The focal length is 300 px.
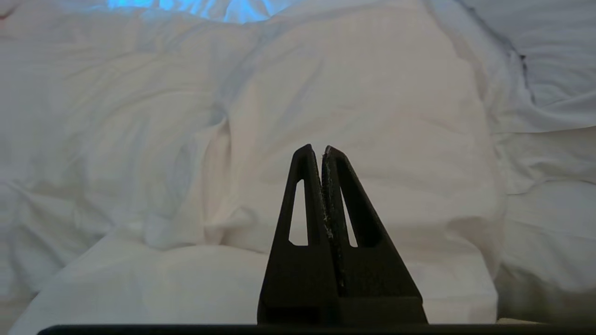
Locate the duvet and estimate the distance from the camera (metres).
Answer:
(362, 102), 0.341 metres

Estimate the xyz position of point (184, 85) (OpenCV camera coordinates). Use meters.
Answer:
(-0.171, -0.124, 0.444)

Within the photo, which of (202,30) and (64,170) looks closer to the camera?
(64,170)

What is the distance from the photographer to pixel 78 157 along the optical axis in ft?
1.198

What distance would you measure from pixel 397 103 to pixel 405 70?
0.071 meters

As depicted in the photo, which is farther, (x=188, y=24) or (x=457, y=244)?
(x=188, y=24)

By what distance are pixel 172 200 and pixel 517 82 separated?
49.5cm

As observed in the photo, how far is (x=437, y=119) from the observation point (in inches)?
13.36

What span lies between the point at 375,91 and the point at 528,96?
0.786 ft

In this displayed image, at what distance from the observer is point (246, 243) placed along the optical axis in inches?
10.80

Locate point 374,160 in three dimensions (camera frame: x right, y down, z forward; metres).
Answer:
(0.076, -0.008, 0.307)

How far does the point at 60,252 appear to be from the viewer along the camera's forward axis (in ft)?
1.075

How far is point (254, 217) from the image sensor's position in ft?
0.925

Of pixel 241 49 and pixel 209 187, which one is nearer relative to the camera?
pixel 209 187

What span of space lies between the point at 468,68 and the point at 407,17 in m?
0.156

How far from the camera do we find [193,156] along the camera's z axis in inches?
12.14

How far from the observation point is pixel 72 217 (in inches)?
13.22

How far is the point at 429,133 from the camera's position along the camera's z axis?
1.076 ft
